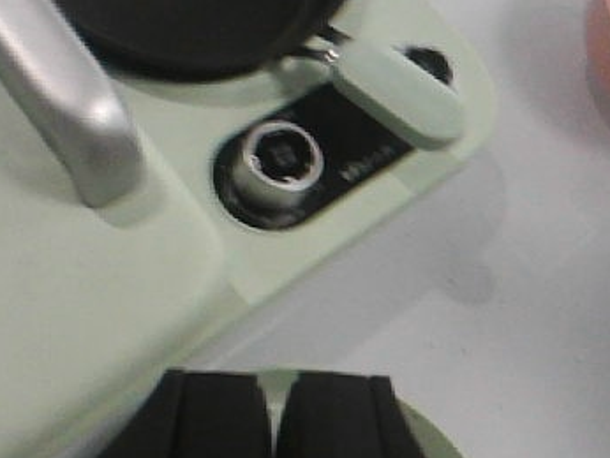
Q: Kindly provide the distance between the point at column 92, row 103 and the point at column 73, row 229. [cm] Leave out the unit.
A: 4.6
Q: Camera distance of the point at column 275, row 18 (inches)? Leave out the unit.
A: 15.6
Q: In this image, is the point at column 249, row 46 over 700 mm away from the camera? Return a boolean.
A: False
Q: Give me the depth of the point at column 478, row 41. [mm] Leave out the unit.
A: 519
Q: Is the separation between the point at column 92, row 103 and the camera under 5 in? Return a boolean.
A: False
